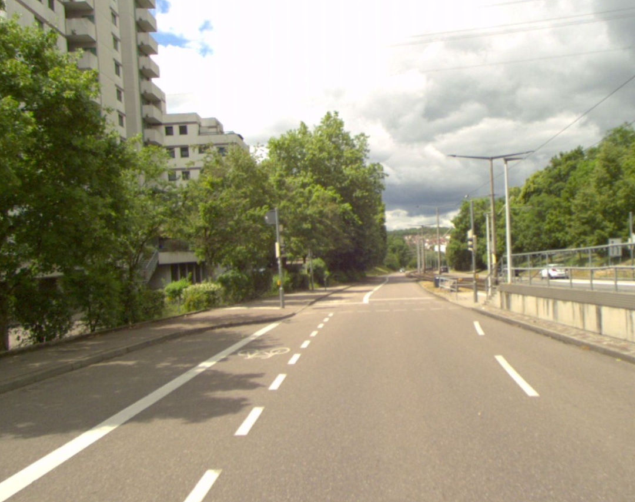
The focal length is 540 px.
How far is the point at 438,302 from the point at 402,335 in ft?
38.2

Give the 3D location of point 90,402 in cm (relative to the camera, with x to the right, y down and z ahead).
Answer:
(-308, 209, 762)

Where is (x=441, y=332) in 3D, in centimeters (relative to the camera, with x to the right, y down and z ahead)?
(311, 200, 1280)

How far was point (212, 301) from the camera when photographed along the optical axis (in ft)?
75.0

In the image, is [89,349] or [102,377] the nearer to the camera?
[102,377]

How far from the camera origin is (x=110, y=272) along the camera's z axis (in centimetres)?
1620

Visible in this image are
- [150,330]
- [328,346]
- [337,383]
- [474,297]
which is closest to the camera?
[337,383]

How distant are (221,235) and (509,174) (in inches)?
512

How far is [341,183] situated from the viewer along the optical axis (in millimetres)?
60242

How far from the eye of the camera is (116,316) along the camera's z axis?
15.2 m

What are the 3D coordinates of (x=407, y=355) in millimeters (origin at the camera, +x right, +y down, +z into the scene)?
(1712, 1952, 9776)

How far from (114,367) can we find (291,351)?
11.2ft

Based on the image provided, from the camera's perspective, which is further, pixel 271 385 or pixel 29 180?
pixel 29 180

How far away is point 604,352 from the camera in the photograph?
28.1ft

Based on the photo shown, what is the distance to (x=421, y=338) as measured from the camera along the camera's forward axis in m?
12.0

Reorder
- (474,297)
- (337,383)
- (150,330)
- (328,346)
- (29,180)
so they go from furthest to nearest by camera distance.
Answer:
(474,297) → (150,330) → (29,180) → (328,346) → (337,383)

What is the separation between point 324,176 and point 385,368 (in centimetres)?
5137

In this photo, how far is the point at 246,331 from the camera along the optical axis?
15.8 metres

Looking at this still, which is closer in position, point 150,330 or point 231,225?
point 150,330

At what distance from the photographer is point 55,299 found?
42.9 ft

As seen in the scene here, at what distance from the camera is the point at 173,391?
26.5ft

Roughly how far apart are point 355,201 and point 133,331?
48056mm

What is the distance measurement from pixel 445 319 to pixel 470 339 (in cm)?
444
